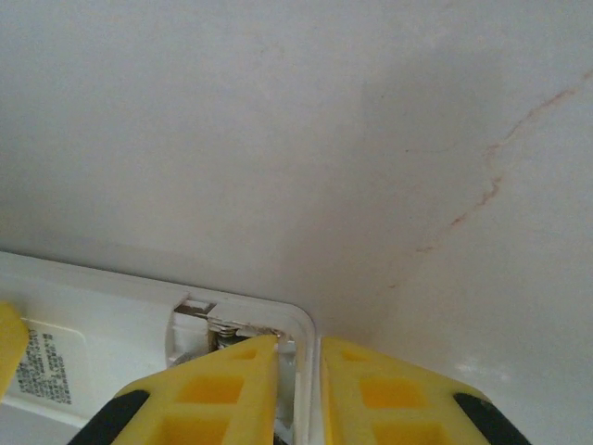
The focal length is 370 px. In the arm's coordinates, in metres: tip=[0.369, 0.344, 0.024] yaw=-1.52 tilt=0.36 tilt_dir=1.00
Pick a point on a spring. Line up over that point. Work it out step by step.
Spring: at (228, 331)
Where the gripper would land: (299, 352)
Error right in the picture ≈ -0.017 m
Error up in the picture ≈ 0.007 m
Picture right, in the arm's axes = (cos(yaw), sin(yaw)) = (cos(-1.52), sin(-1.52)) = (0.051, -0.999)
Picture up, in the arm's axes = (-sin(yaw), cos(yaw)) = (0.999, 0.051)
Move = error right × picture right + error up × picture up = -0.017 × (0.051, -0.999) + 0.007 × (0.999, 0.051) = (0.006, 0.017) m
New position = tip + move = (0.369, 0.344) + (0.006, 0.017) = (0.375, 0.361) m
Length of the move = √(0.006² + 0.017²) = 0.018 m
Already lined up (within 0.02 m)? 0.018 < 0.02, so yes
